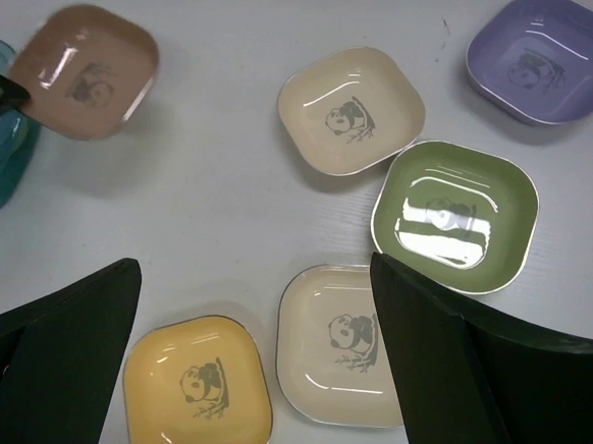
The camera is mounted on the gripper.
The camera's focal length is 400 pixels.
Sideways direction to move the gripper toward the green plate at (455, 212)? Right
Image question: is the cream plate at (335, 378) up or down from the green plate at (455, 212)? Down
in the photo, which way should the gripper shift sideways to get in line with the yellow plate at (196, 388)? Left
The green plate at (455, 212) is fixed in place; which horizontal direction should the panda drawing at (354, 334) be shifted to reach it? Right
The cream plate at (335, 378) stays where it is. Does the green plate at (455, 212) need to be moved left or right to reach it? Left
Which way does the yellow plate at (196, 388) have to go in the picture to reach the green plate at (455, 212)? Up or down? Up
